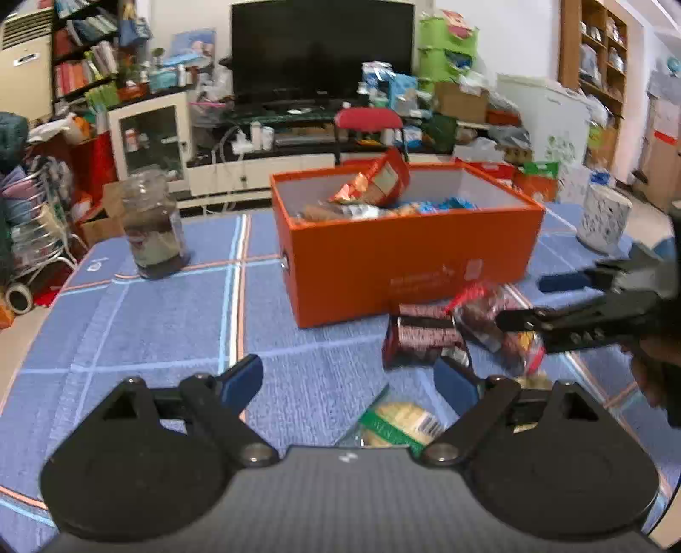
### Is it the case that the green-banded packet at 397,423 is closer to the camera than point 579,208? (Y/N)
Y

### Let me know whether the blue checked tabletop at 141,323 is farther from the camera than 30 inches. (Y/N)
N

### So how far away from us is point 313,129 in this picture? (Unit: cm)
roughly 147.4 centimetres

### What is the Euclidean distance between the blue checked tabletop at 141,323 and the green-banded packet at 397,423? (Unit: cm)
roughly 28.1 centimetres

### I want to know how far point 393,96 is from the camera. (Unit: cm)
roughly 142.1 centimetres

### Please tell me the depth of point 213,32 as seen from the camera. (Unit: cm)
roughly 139.5 centimetres

